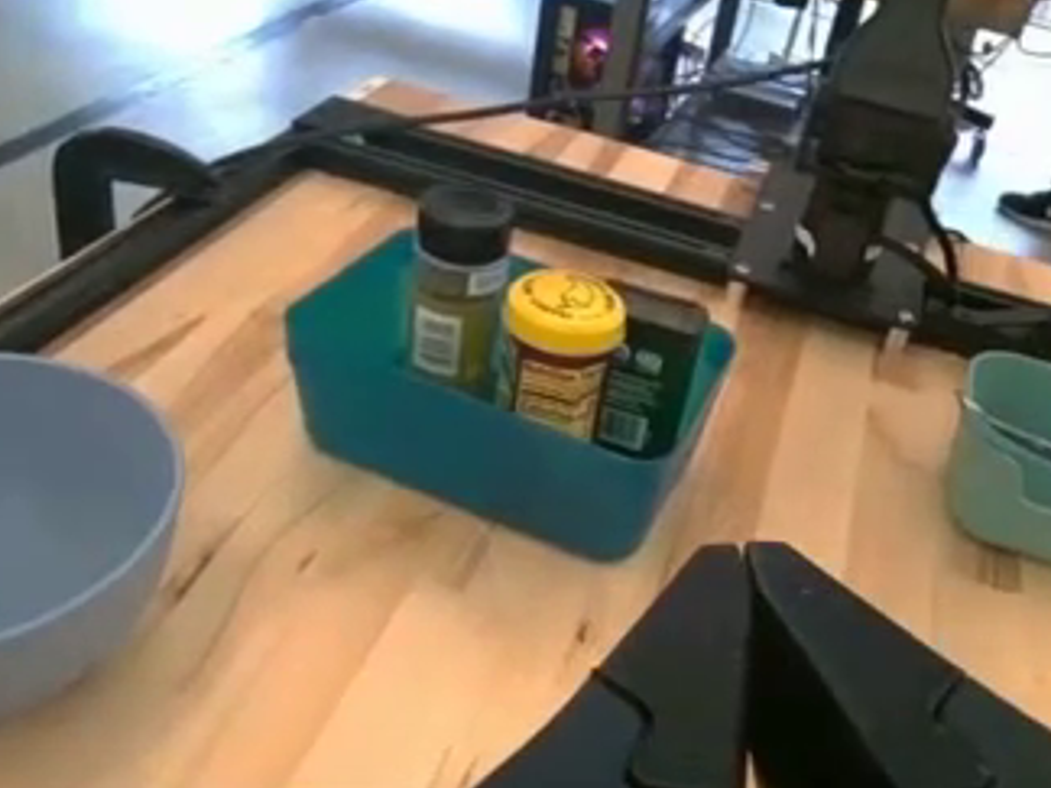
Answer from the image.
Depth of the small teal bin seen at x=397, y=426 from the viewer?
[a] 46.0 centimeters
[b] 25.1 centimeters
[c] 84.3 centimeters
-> a
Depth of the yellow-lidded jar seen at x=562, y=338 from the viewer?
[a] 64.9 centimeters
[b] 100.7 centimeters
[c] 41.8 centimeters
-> c
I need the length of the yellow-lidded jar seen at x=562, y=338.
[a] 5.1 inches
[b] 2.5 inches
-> b
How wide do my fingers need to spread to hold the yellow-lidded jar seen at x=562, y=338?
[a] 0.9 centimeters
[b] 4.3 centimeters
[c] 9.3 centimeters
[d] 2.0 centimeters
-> b
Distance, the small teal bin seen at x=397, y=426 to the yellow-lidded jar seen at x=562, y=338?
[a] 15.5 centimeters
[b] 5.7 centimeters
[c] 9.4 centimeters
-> c
